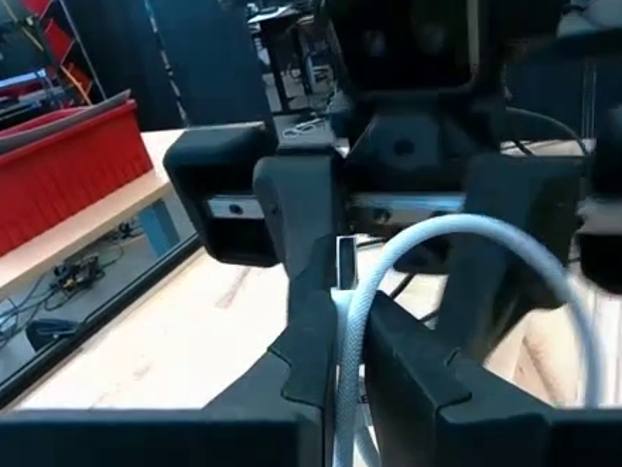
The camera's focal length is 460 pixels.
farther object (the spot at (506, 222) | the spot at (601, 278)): The spot at (601, 278).
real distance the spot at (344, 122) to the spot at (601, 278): 103 millimetres.
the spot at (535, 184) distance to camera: 123 millimetres.
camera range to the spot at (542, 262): 126 millimetres.
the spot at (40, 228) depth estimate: 1105 millimetres.
